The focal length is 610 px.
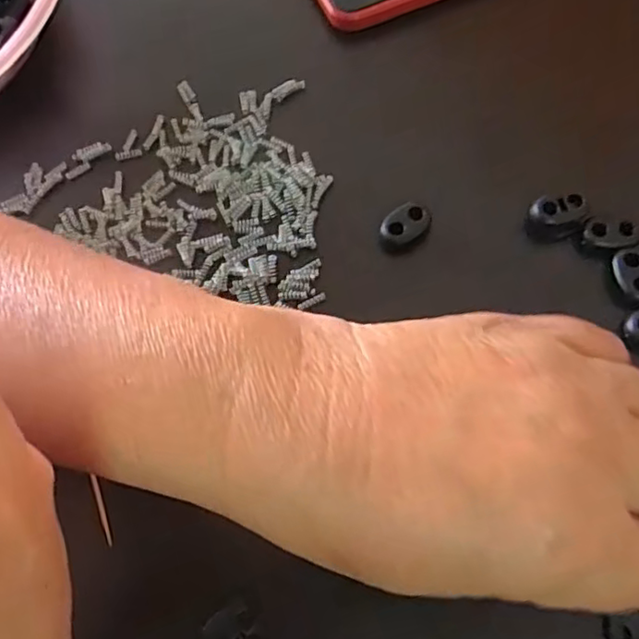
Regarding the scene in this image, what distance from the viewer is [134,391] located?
0.142m

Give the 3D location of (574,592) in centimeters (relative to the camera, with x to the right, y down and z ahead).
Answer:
(5.7, 6.1, 13.6)

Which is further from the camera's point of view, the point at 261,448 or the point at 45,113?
the point at 45,113

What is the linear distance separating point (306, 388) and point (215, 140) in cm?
16.1

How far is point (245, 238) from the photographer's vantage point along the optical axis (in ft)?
0.813

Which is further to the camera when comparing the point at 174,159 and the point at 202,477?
the point at 174,159

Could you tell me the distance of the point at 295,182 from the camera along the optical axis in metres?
0.252

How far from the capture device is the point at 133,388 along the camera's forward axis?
5.59 inches

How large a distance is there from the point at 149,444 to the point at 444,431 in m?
0.069

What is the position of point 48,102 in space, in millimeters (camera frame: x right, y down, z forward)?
(-140, -113, 315)

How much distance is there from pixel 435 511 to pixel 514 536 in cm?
1.7

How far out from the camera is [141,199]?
0.256 meters

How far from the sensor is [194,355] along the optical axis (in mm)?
145

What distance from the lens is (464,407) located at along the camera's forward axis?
141 mm

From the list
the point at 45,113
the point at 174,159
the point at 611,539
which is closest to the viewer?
the point at 611,539

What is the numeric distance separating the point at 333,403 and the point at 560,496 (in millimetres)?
53

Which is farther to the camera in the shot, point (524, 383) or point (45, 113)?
point (45, 113)

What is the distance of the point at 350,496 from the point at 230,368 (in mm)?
40

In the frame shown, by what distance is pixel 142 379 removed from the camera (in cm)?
14.2

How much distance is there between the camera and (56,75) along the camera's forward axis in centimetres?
30.9

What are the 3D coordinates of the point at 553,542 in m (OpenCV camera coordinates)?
(0.050, 0.047, 0.129)

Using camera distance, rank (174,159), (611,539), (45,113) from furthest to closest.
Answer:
(45,113) → (174,159) → (611,539)
